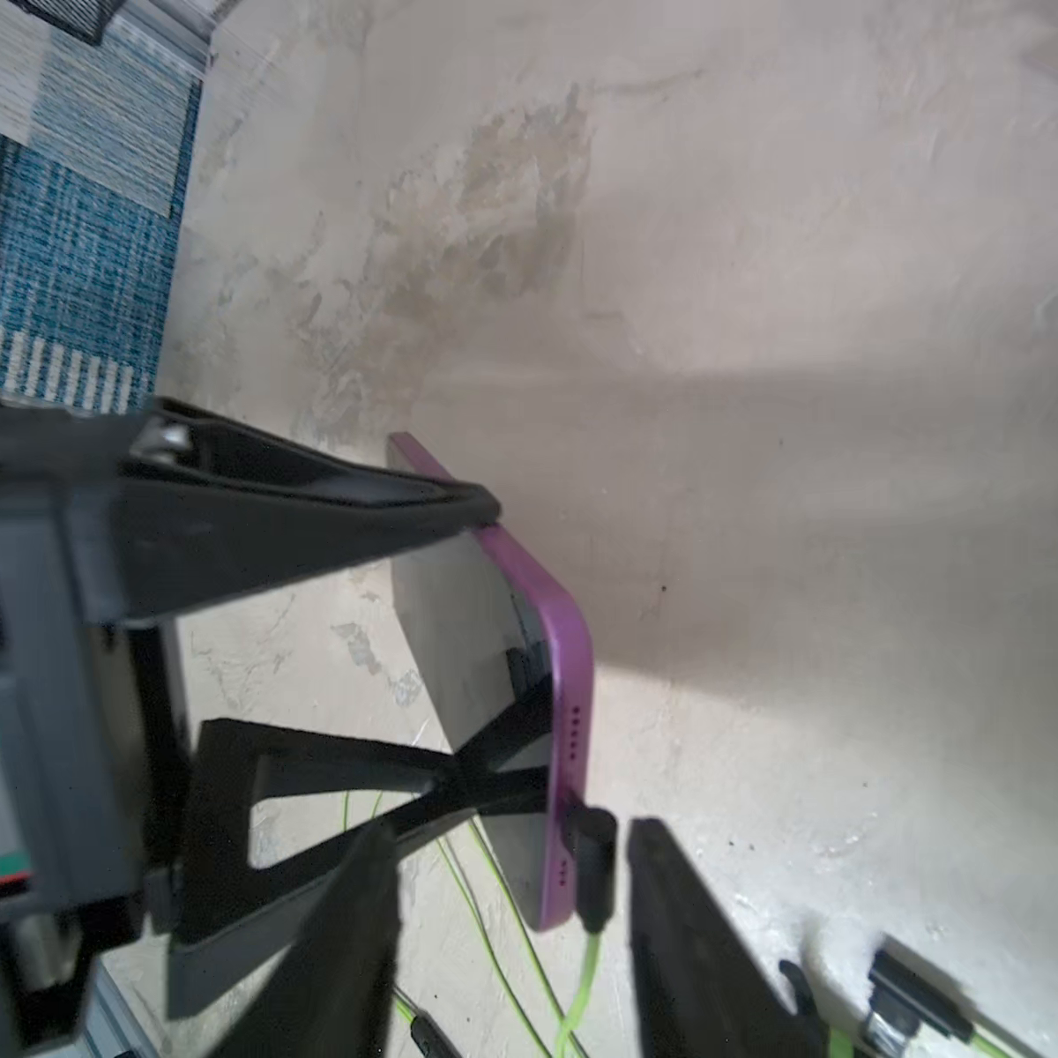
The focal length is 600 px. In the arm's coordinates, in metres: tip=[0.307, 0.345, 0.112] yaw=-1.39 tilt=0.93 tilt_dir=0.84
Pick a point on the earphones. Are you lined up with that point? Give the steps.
Earphones: pixel (595, 882)
Spot straight below the gripper: (571, 842)
Gap right in the picture ≈ 0.002 m
Gap up in the picture ≈ -0.006 m
Picture right, in the arm's axes = (cos(yaw), sin(yaw)) = (cos(-1.39), sin(-1.39)) = (0.180, -0.984)
Picture up, in the arm's axes = (-sin(yaw), cos(yaw)) = (0.984, 0.180)
Move = gap right × picture right + gap up × picture up = 0.002 × (0.180, -0.984) + (-0.006) × (0.984, 0.180) = (-0.006, -0.003) m
Target = tip + move = (0.307, 0.345) + (-0.006, -0.003) = (0.301, 0.342) m
Distance to move = √((-0.006)² + (-0.003)²) = 0.007 m
Lined up (within 0.02 m)? 0.007 < 0.02, so yes
